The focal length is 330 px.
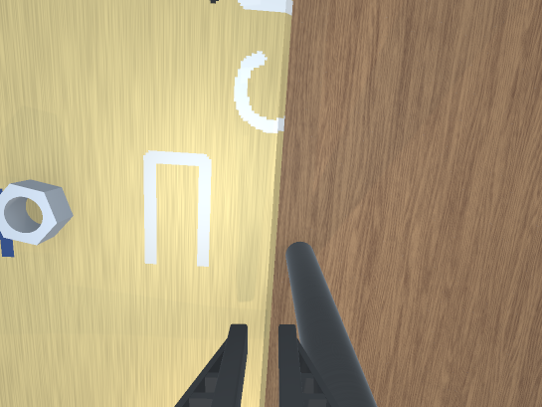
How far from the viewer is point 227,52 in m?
0.092

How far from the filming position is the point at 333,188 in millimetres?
991

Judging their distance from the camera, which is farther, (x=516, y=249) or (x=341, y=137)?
(x=516, y=249)

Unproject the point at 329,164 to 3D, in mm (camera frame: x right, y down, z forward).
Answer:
(177, -117, 975)

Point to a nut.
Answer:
(18,215)

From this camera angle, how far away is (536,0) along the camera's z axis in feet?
2.909

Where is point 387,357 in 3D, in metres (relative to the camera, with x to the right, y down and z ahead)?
(0.400, 0.527, 1.122)

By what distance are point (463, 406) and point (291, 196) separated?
99.1 cm

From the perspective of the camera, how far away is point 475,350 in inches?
44.21

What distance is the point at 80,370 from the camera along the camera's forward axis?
11.4cm

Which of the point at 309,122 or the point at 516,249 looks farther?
the point at 516,249

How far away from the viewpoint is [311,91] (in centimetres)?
92.8

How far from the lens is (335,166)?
97.6 centimetres

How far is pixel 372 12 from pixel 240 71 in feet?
3.194

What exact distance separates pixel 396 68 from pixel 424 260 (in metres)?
0.596

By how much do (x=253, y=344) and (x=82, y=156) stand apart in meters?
0.081

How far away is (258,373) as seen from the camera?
0.115 meters
